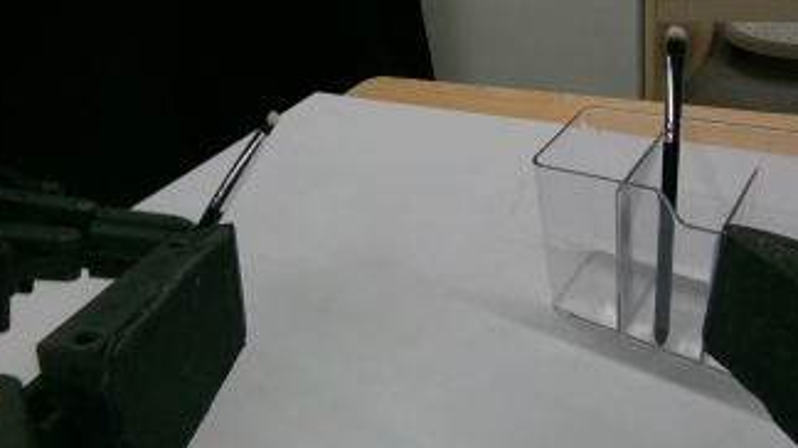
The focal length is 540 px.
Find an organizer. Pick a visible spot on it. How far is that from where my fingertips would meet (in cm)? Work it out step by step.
Where the fingertips would meet: at (467, 245), depth ~ 11.2 cm
Organizer: at (779, 180), depth ~ 24.0 cm
Forward = object depth - fingertip depth = 24.0 - 11.2 = 12.8 cm
Right of the fingertips ~ 15.1 cm
Down from the fingertips ~ -2.1 cm
Total distance = sqrt(forward**2 + right**2 + down**2) = sqrt(12.8**2 + 15.1**2 + (-2.1)**2) = 19.9 cm
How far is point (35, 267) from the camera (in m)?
0.20
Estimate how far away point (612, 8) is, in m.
1.40
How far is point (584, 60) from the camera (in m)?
1.52
